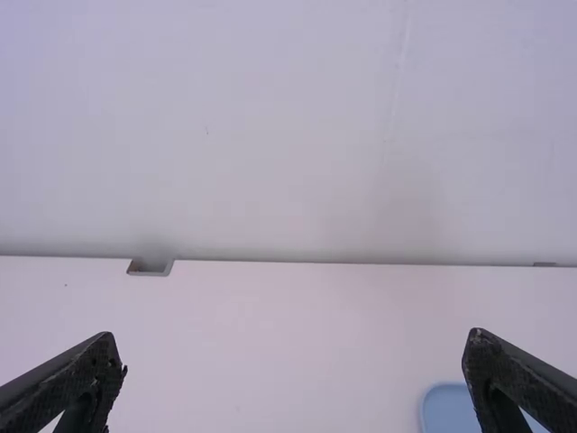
Question: Calculate the distance from the spot at pixel column 297, row 158 to the spot at pixel column 120, row 132. In centimetres, please. Roughly is fine. Just the number.
Answer: 22

Question: Compute the depth of the spot at pixel column 297, row 158 in camera coordinates. In centimetres, please. Roughly is fine. Just the number.
Answer: 44

Question: How far from the camera would you say the spot at pixel column 541, row 118 is in centimetres? Roughly is fine. Just the number.
Answer: 39

Question: Tell me how far into the scene the spot at pixel column 120, row 132 sits, measured from the camera. In centimetres, please. Roughly is fine. Just the number.
Answer: 43

